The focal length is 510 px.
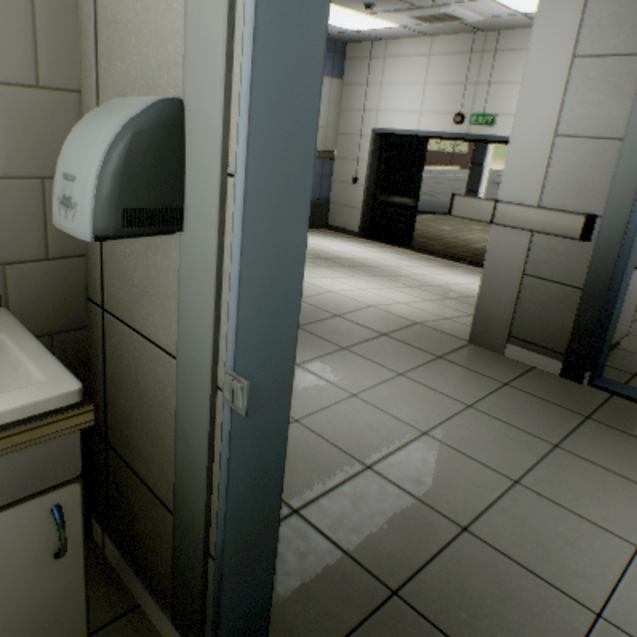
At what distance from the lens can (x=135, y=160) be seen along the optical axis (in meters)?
1.00

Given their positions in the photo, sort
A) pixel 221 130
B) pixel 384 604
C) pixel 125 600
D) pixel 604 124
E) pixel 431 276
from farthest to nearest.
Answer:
pixel 431 276 → pixel 604 124 → pixel 384 604 → pixel 125 600 → pixel 221 130

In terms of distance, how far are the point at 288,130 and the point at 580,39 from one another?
3.21m

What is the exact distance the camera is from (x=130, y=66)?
1.20 metres

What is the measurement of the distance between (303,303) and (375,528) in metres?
2.80

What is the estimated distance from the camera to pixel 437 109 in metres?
9.39

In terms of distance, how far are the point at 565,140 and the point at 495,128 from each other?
578 cm

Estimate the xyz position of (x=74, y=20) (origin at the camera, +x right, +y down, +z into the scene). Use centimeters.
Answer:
(-70, -85, 133)

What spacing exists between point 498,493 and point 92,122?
2331mm

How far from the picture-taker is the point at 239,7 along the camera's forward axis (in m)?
0.91

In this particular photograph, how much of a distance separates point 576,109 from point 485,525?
2.70 metres

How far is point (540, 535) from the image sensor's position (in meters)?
2.31

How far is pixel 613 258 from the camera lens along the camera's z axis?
138 inches

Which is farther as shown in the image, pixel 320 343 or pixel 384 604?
pixel 320 343

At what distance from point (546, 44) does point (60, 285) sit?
347cm

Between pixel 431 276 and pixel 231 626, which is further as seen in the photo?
pixel 431 276

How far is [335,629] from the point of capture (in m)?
1.75

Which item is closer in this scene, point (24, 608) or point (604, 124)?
point (24, 608)

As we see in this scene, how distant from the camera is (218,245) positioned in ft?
3.49

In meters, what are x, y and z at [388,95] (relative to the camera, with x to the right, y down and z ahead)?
(1.31, -4.42, 9.99)

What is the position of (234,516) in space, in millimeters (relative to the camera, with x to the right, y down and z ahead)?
(-220, 493, 1311)

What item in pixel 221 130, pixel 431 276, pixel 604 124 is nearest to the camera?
pixel 221 130

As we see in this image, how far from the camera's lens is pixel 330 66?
33.6ft
